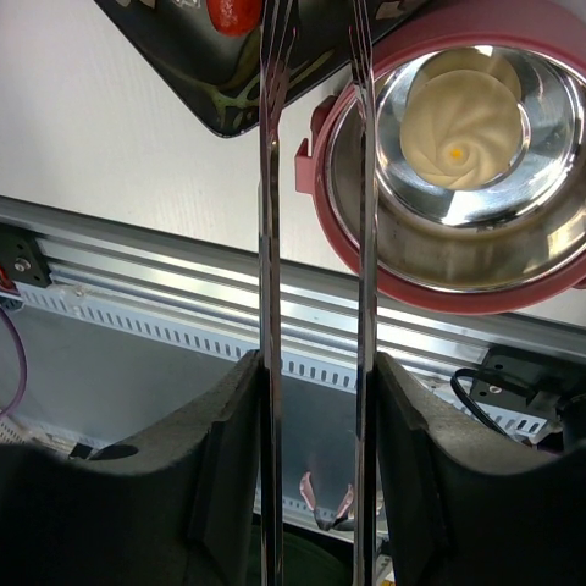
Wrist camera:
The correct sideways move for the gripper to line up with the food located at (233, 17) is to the left.
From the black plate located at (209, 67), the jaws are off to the right as seen in the photo.
